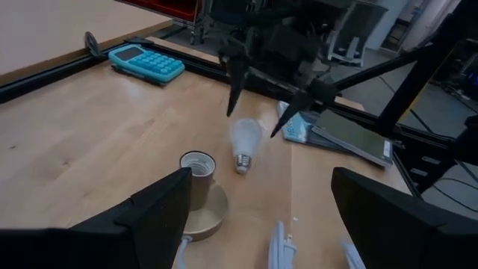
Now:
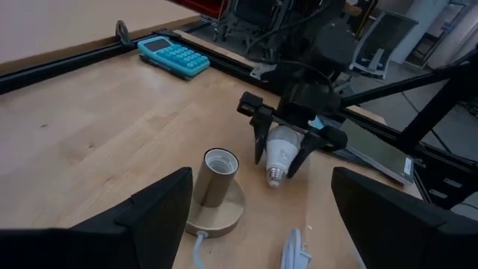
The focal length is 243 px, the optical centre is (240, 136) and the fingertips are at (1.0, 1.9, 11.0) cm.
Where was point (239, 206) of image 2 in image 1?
[222, 207]
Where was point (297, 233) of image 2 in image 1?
[280, 226]
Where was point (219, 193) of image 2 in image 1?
[201, 195]
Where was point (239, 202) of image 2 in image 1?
[222, 203]
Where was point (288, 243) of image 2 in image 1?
[273, 237]
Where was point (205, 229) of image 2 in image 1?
[189, 233]
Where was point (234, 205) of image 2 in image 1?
[217, 207]
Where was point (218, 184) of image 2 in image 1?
[199, 187]
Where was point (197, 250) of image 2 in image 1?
[181, 255]
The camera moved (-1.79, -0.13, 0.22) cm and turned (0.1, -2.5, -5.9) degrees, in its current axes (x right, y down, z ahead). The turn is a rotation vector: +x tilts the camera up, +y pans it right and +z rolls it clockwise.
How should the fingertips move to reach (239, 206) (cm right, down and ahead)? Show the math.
In image 1: (222, 207)
Lens distortion: small
Corrected for the turn = (222, 207) rotated by (-0.1, 2.5, 5.9) degrees = (225, 206)
Disparity in x = 225 − 239 = -14 px
Pixels from centre = 225 − 240 = -15 px
Depth = (focal length × move right − pixels from centre × move ahead) ÷ disparity = (243 × (-1.79) − (-15) × 0.22) ÷ (-14) = (-434.97 − (-3.3)) ÷ (-14) = -431.67 ÷ (-14) = 30.8 cm
Right of the camera = (x − centre x) × depth ÷ focal length = (239 − 240) × 30.8 ÷ 243 = -0.1 cm
Down from the camera = (y − centre y) × depth ÷ focal length = (206 − 136) × 30.8 ÷ 243 = 8.9 cm
From the fingertips = (right, down, depth) − fingertips = (-0.1, 8.9, 30.8) − (1.0, 1.9, 11.0) = (-1.1, 7.0, 19.8) cm
Is that point where the fingertips would close? no
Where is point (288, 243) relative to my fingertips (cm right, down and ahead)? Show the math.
In image 1: (273, 237)
Lens distortion: small
Corrected for the turn = (273, 237) rotated by (-0.1, 2.5, 5.9) degrees = (273, 242)
Disparity in x = 273 − 288 = -15 px
Pixels from centre = 273 − 240 = 33 px
Depth = (focal length × move right − pixels from centre × move ahead) ÷ disparity = (243 × (-1.79) − 33 × 0.22) ÷ (-15) = (-434.97 − 7.26) ÷ (-15) = -442.23 ÷ (-15) = 29.5 cm
Right of the camera = (x − centre x) × depth ÷ focal length = (288 − 240) × 29.5 ÷ 243 = 5.8 cm
Down from the camera = (y − centre y) × depth ÷ focal length = (243 − 136) × 29.5 ÷ 243 = 13.0 cm
From the fingertips = (right, down, depth) − fingertips = (5.8, 13.0, 29.5) − (1.0, 1.9, 11.0) = (4.8, 11.1, 18.5) cm
Is that point where the fingertips would close? no
